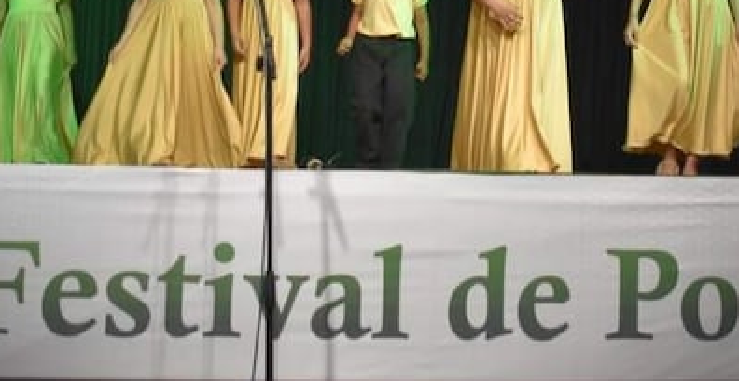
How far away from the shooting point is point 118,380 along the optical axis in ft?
13.7

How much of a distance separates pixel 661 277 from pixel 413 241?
26.9 inches

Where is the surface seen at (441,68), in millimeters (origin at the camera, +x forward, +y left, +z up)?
(8761, -394, 670)

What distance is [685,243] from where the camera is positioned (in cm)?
436

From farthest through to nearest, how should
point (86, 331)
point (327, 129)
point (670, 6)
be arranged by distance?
point (327, 129)
point (670, 6)
point (86, 331)

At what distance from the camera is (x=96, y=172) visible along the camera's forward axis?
4179mm

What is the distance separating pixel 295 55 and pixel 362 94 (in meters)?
0.33

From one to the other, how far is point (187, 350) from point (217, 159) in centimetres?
252

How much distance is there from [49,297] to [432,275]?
3.31 ft

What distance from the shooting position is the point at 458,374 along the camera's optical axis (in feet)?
14.0

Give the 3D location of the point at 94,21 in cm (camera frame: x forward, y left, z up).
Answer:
(857, 149, 91)

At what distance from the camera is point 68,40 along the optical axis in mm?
6929

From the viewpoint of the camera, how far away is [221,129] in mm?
6676

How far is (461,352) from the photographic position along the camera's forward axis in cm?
428

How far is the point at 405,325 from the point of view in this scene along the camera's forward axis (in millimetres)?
4270

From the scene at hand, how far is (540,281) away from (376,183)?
515 mm

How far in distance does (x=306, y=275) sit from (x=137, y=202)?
49 cm

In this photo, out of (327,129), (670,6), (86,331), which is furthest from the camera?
(327,129)

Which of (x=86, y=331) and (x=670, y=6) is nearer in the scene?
(x=86, y=331)

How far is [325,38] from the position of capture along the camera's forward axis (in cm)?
871

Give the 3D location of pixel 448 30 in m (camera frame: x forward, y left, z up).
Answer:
(8.78, -0.44, 0.88)

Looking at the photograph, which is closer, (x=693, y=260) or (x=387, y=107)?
(x=693, y=260)
